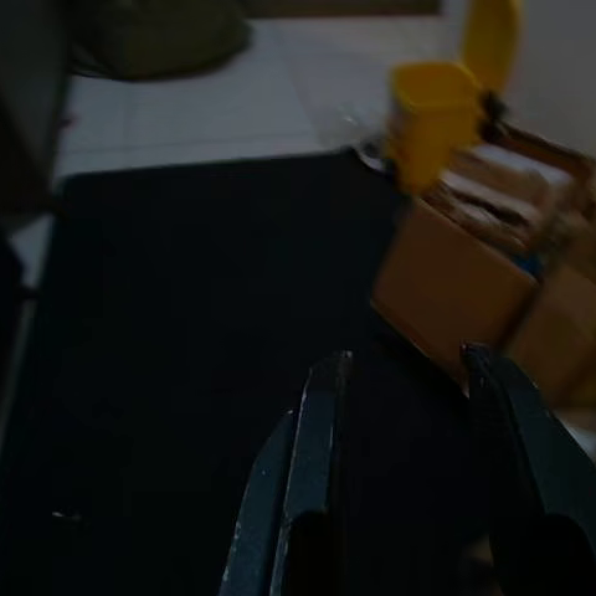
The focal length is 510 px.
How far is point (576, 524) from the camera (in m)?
0.064
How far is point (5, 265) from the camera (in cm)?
91.0
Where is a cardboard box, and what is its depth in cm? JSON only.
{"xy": [448, 291], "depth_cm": 83.7}
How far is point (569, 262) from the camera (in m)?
0.743
